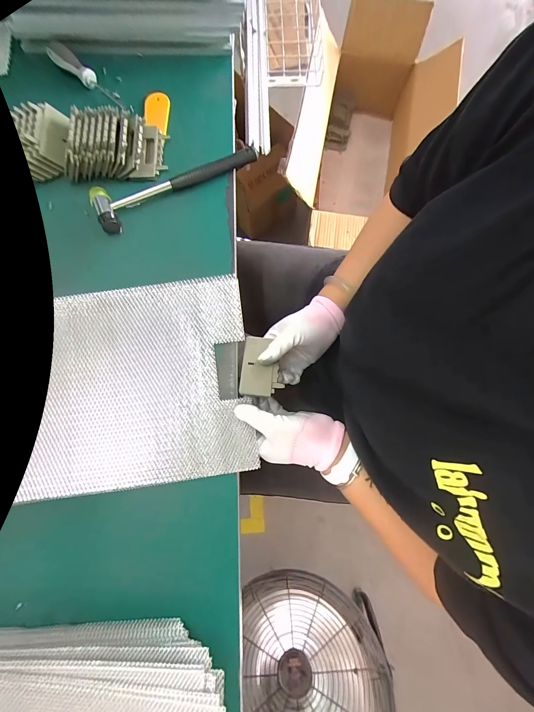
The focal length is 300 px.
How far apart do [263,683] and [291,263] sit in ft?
3.08

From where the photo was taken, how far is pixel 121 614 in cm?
33.5

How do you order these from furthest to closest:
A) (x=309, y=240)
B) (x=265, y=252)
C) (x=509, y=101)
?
(x=309, y=240) > (x=265, y=252) > (x=509, y=101)

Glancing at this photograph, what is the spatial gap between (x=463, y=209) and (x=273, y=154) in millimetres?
964

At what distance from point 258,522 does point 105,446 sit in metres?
0.85

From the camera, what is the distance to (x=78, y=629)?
32.4 centimetres

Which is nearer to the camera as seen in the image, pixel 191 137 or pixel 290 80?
pixel 191 137

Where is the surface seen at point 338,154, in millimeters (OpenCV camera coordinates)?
(266, -750, 1104)

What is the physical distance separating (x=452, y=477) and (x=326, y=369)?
0.876ft

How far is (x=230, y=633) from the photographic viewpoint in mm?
336

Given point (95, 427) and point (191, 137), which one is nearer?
point (95, 427)

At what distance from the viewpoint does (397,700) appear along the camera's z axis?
1.63m

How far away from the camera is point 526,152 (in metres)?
0.18

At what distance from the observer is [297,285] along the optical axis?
0.56m

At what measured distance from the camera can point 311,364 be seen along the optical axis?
46.3 centimetres

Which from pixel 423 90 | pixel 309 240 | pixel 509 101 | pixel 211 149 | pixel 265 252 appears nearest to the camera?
pixel 509 101

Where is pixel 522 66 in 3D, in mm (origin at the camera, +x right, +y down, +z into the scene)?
(166, -188, 193)

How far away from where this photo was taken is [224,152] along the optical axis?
2.229 feet

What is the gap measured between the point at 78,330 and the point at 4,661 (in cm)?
33.8

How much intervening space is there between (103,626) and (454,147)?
0.59 metres

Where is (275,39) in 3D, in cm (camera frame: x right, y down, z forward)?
(2.7, -98.0, 92.2)

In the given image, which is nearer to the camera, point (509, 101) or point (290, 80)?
point (509, 101)

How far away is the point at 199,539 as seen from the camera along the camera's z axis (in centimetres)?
39.1
